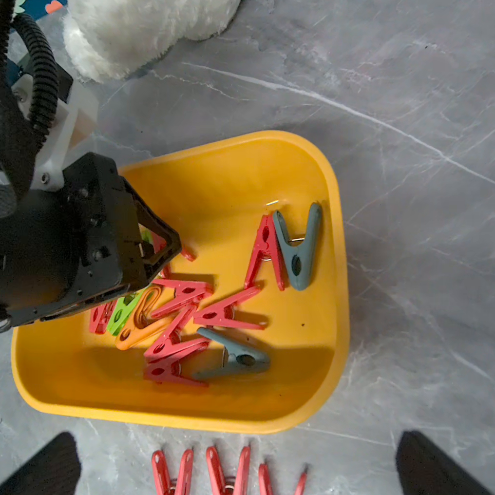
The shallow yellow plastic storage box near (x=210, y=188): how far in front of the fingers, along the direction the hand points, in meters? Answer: 0.186 m
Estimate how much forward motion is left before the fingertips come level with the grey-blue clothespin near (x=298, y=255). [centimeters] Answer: 14.7 cm
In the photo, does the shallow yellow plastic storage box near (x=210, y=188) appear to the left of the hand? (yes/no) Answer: yes
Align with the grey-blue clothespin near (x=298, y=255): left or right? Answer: right
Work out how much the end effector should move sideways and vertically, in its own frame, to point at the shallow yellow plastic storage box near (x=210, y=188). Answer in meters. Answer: left by 0.014 m and up by 0.024 m
